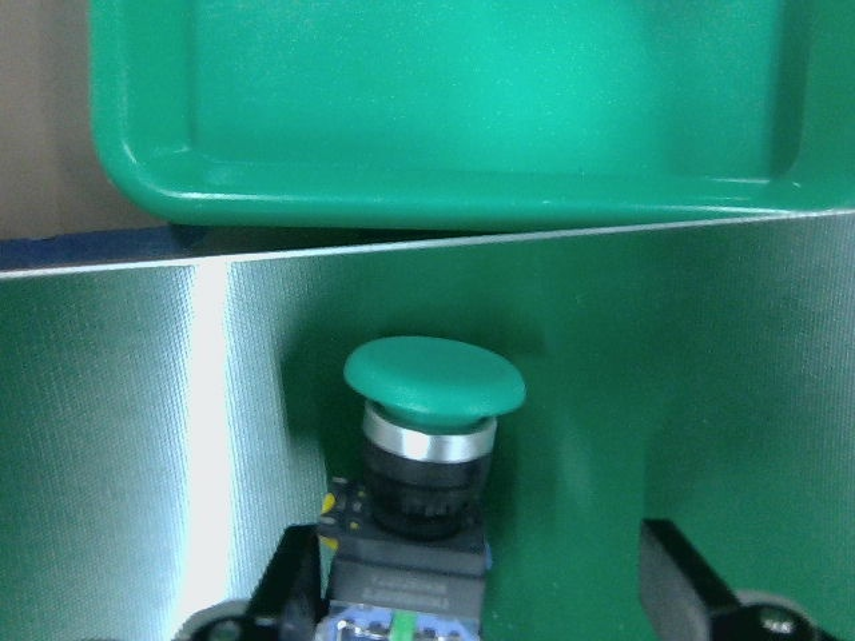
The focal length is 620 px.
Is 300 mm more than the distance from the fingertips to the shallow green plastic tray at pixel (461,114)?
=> yes
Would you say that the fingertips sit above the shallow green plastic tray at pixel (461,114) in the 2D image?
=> no
